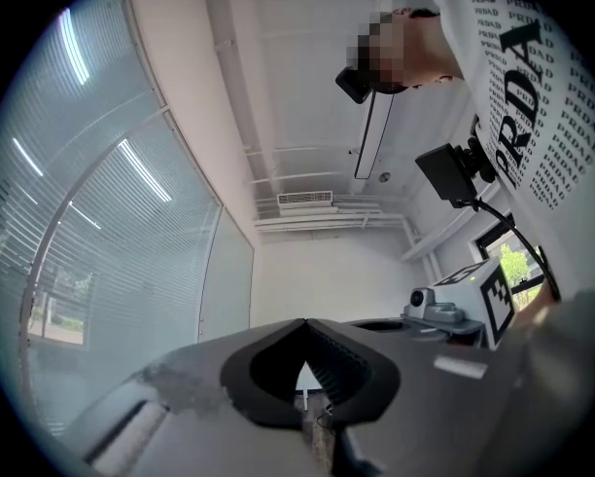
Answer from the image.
Which one's further back, point (x=238, y=122) or point (x=394, y=201)?
Point (x=394, y=201)

Which one's further back, point (x=354, y=263) or point (x=219, y=164)?
Point (x=354, y=263)

camera to point (x=382, y=281) distance pls
In feet, please.
7.2 feet

